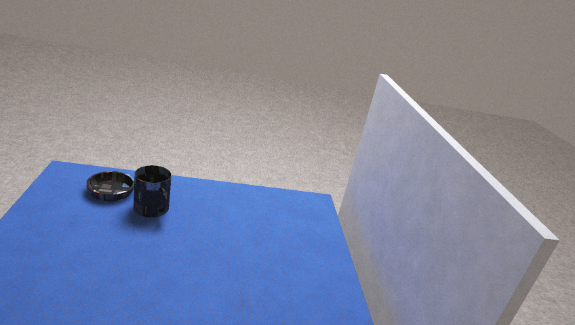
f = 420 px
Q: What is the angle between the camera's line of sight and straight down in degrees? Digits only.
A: 64
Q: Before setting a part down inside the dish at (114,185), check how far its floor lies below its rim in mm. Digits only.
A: 21
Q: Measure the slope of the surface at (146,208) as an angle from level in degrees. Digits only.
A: 90
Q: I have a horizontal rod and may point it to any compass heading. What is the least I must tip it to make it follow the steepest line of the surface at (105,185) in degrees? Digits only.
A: 0
